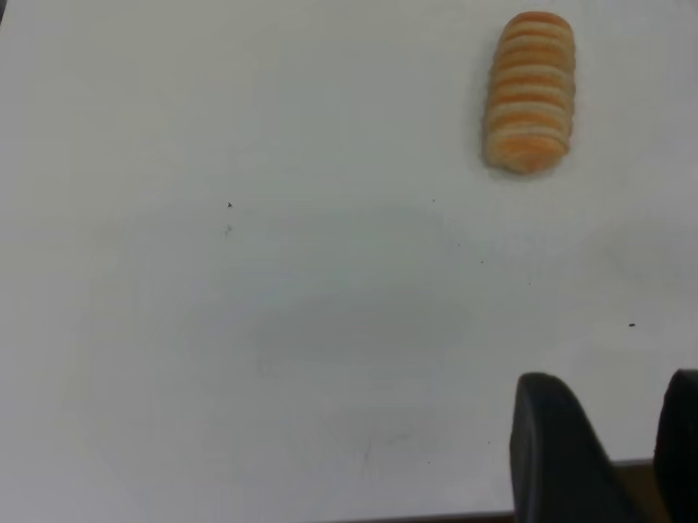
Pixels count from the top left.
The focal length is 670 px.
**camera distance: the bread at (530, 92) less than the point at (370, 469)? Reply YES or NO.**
NO

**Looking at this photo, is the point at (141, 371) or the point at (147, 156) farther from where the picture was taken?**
It's the point at (147, 156).

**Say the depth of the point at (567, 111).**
Looks like 495mm.

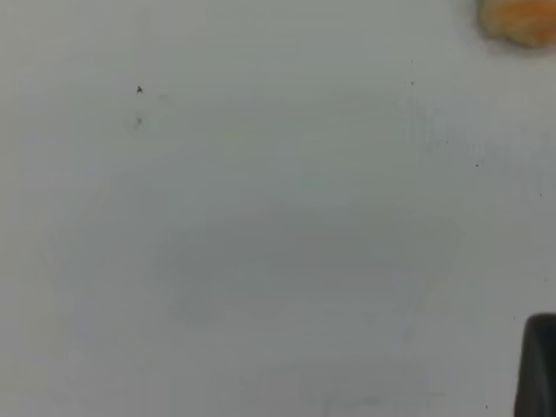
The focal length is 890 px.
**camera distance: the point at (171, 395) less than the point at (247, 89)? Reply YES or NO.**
YES

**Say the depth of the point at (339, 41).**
Looks like 513mm.

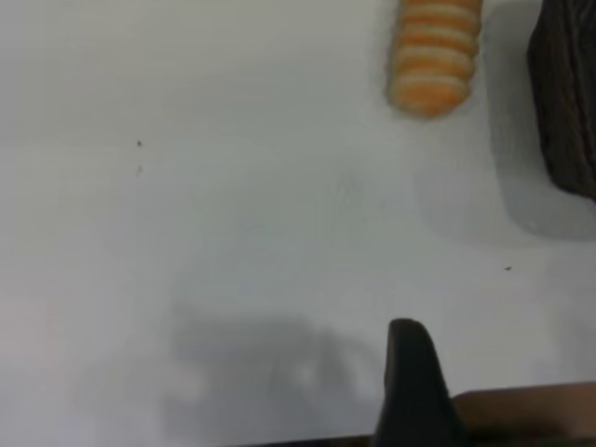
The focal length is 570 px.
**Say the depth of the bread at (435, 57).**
Looks like 418mm.

